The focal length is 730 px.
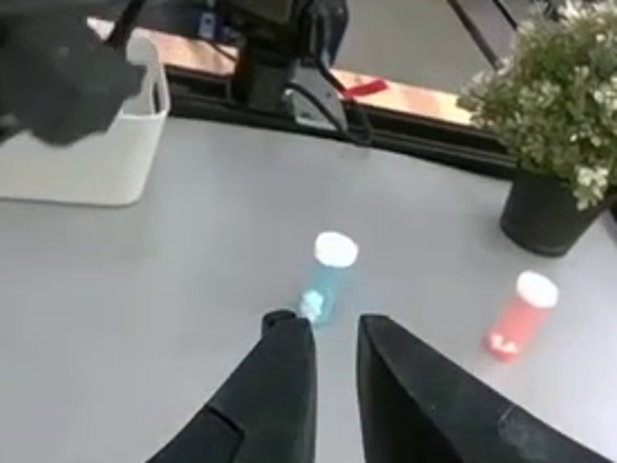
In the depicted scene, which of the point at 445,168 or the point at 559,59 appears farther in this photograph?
the point at 445,168

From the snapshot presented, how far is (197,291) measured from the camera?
475 millimetres

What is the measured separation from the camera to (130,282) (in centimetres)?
46.6

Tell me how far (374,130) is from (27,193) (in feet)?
1.084

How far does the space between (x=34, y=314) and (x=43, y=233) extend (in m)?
0.075

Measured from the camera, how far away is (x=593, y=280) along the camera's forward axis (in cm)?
61.0

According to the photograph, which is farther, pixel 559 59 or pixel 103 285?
pixel 559 59

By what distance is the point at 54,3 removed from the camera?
0.263 m

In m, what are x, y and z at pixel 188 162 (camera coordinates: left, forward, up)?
(0.097, 0.586, 0.056)

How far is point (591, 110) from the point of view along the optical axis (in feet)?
1.679

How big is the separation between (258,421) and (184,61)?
66.5 cm

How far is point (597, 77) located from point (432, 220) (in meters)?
0.174

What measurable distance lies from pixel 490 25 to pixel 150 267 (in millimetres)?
3481

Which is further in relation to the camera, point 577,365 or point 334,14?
point 334,14

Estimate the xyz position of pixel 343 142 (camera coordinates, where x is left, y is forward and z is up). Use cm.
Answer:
(-3.1, 67.6, 8.3)

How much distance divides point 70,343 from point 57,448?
0.070 m

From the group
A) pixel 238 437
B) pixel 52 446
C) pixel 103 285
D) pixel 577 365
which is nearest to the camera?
pixel 238 437

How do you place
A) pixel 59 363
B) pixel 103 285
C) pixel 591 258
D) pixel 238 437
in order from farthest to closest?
pixel 591 258, pixel 103 285, pixel 59 363, pixel 238 437

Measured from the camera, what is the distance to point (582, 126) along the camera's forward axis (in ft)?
1.704

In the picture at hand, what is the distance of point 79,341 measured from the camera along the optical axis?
1.368 feet

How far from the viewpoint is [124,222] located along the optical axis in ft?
1.669

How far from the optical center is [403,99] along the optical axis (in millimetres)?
758

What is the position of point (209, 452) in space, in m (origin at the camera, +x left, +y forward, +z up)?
(0.009, 0.066, -0.020)
